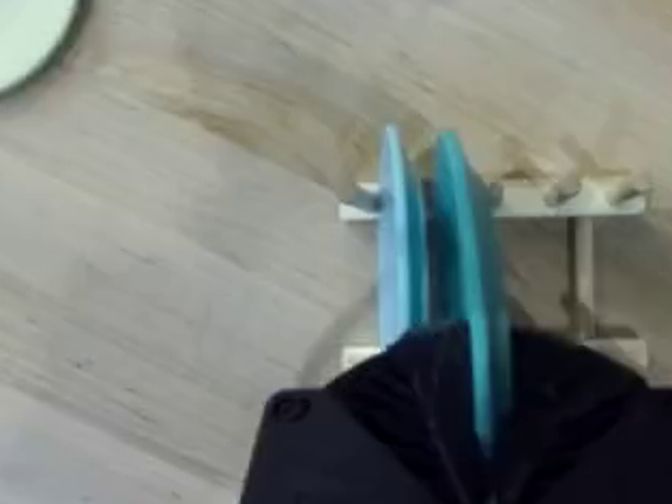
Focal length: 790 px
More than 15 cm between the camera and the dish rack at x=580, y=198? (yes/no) yes
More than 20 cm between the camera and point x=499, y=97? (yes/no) yes
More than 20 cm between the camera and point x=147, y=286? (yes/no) yes
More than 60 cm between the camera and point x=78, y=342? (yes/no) no
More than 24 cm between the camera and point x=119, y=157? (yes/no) yes
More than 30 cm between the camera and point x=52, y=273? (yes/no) yes
